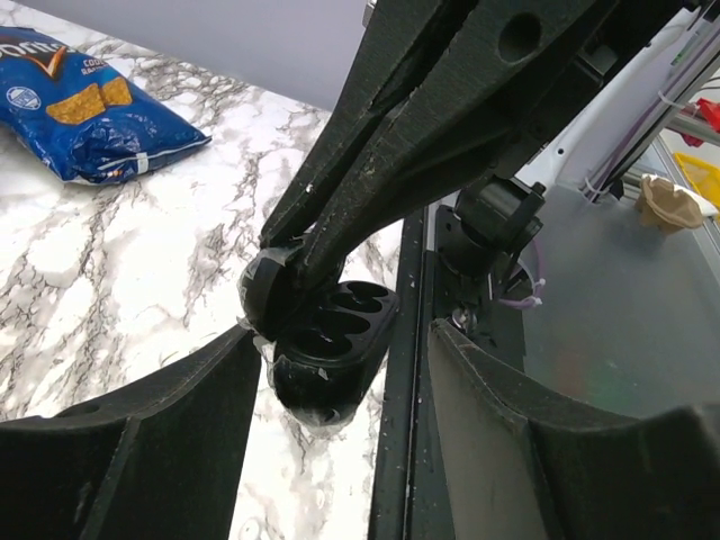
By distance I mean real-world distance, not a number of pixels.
point (38, 244)–point (137, 353) distance = 15.1 centimeters
point (38, 244) depth value = 41.0 centimeters
point (507, 66) ↔ point (213, 137) distance = 55.0 centimeters
point (214, 306) range from camera = 42.5 centimeters
point (214, 306) to point (663, 167) straight line = 95.3 centimeters
nearest to cam (point (137, 353)|point (507, 66)) = point (507, 66)
point (663, 167)/point (213, 137) closer to camera = point (213, 137)
point (568, 380) depth = 49.5 centimeters
